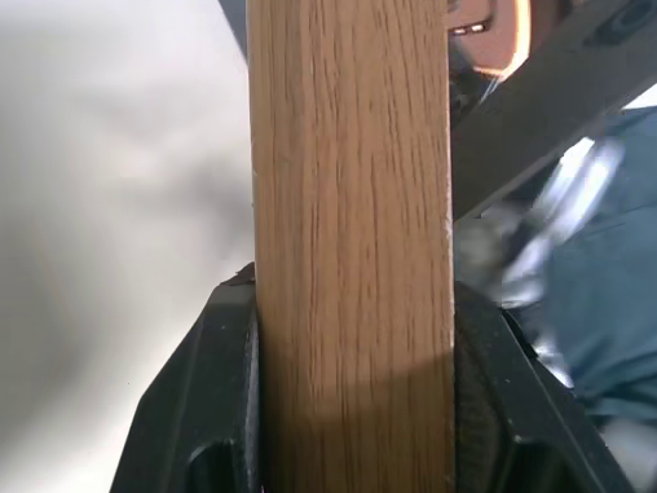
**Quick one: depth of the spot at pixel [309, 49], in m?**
0.073 meters

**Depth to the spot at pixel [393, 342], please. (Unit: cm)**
7.1 centimeters

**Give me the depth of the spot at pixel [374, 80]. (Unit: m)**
0.074 meters

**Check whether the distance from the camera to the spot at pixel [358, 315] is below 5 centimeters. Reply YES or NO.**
NO

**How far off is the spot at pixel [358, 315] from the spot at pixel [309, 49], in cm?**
3.9 centimeters

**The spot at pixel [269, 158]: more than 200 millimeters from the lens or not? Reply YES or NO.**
NO

